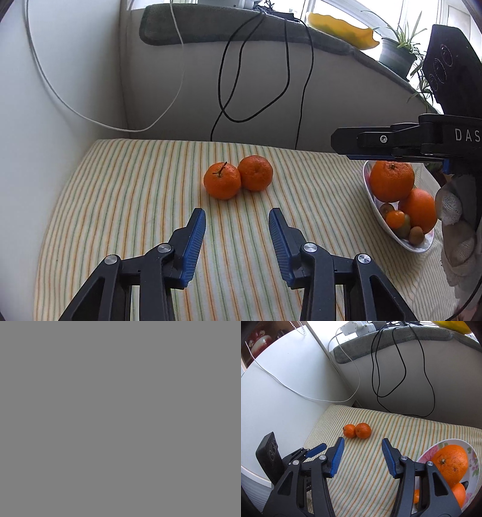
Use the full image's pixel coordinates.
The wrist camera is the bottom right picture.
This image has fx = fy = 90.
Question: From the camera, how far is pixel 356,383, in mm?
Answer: Pixel 356,383 lies at roughly 409 mm from the camera.

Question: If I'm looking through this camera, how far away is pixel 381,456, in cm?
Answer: The depth of pixel 381,456 is 18.6 cm.

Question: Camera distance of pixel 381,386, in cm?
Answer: In camera coordinates, pixel 381,386 has a depth of 35.3 cm.

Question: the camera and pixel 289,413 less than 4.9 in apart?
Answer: No

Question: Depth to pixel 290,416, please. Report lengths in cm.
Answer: From the lens, pixel 290,416 is about 26.7 cm away.

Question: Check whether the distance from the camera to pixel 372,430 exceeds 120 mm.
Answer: Yes

